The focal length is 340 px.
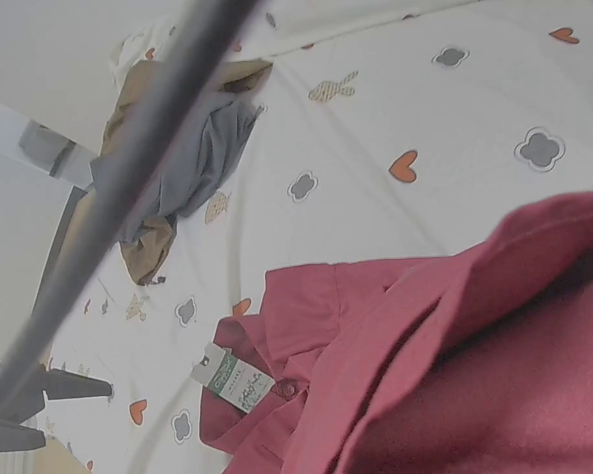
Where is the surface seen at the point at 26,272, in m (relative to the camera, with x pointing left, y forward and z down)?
(2.364, 2.506, 0.171)

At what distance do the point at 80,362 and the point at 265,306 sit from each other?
631mm

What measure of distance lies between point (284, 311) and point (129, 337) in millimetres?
396

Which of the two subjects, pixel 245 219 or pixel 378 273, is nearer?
pixel 378 273

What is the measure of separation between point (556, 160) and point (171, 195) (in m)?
0.533

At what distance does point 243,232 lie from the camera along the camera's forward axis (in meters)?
0.491

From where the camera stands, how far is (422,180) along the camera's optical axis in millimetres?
351

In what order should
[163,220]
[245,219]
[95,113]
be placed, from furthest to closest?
1. [95,113]
2. [163,220]
3. [245,219]

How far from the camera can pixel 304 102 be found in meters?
0.540

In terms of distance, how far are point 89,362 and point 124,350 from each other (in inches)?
7.36

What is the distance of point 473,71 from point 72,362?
1.008m

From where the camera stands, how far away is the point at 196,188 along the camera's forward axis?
0.588 metres

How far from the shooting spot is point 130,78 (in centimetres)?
67.9

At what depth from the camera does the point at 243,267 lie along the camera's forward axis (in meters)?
0.460

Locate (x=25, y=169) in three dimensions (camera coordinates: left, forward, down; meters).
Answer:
(2.470, 2.691, -0.768)

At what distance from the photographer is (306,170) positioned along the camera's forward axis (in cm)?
46.7

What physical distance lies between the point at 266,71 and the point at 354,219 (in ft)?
1.488

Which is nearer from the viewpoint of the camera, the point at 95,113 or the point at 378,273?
the point at 378,273

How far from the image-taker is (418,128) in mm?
386

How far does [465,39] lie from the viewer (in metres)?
0.410

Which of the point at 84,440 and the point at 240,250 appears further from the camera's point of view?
the point at 84,440

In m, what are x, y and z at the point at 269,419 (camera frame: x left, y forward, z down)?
(0.027, 0.287, 0.170)

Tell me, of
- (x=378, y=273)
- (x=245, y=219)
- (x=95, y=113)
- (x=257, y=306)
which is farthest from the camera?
(x=95, y=113)
